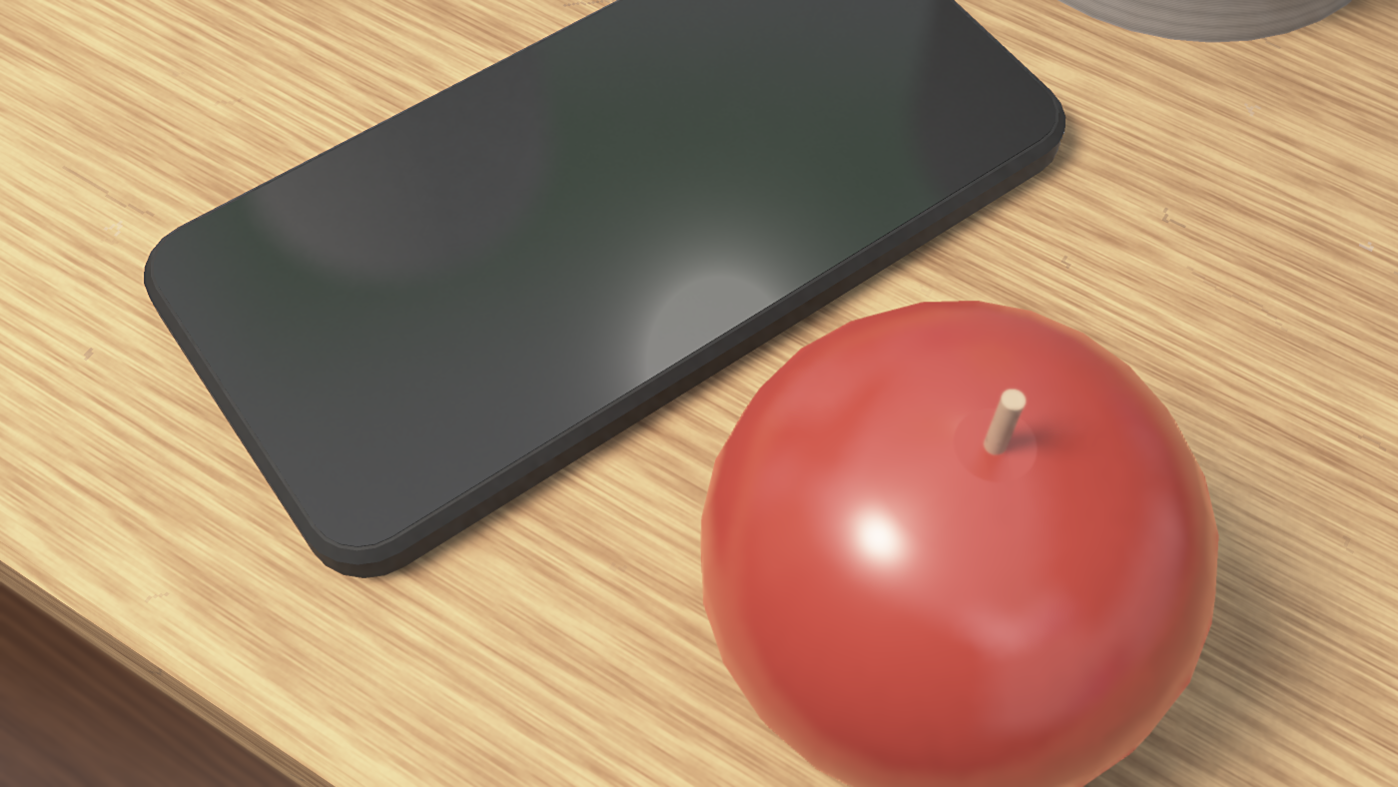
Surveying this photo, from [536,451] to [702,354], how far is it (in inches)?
1.17

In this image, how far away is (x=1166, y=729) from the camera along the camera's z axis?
8.30 inches

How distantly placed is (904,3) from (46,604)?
0.570 feet

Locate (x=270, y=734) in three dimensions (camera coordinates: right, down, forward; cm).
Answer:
(-5.9, 4.7, 21.0)

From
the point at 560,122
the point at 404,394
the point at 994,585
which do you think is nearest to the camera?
the point at 994,585

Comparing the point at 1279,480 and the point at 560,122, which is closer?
the point at 1279,480

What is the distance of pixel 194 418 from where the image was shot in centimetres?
23.2

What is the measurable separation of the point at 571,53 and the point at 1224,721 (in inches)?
5.86

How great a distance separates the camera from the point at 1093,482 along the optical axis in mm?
165

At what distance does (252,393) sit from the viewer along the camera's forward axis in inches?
8.87

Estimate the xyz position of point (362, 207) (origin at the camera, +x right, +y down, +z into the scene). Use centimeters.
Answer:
(-5.4, -3.0, 24.2)

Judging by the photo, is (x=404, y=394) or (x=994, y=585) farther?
(x=404, y=394)

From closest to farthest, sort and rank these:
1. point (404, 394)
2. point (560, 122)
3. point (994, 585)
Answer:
1. point (994, 585)
2. point (404, 394)
3. point (560, 122)

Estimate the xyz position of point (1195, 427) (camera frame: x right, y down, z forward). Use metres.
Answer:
(0.077, 0.005, 0.234)

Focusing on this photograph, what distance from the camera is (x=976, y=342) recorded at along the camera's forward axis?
0.575 ft

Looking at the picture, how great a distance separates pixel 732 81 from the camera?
0.26 m

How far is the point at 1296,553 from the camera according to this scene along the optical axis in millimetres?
224

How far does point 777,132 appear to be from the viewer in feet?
0.82

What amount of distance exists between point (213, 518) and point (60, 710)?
26.68 inches

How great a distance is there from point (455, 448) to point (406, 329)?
0.074 ft

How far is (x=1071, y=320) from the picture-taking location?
0.800 ft

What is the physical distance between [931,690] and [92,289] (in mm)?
155

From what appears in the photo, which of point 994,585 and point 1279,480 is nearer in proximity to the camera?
point 994,585
